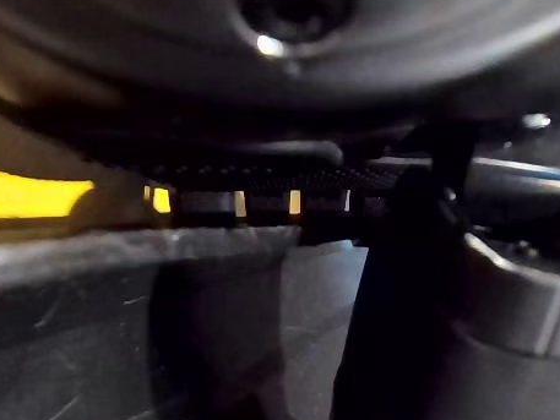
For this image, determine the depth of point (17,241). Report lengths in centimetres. ~7.7 cm
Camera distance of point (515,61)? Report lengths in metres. ~0.045 m
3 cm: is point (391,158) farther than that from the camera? yes
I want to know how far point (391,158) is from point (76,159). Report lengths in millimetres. ~72 mm
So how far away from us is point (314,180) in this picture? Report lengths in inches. ~3.1 in
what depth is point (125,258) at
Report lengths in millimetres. ~84 mm
